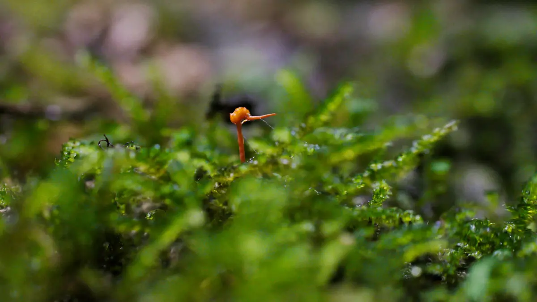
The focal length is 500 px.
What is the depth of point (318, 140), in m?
0.140
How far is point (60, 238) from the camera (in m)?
0.110
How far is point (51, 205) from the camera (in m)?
0.113
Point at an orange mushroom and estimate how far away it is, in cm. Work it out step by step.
Location: (239, 122)
Opposite edges: (240, 162), (246, 108)
Size in pixels = sqrt((246 - 240)**2 + (162 - 108)**2) = 54 px
Real size ~ 1.4 cm
Depth = focal length * real size / size in pixels = 500 * 1.4 / 54 = 13.0 cm
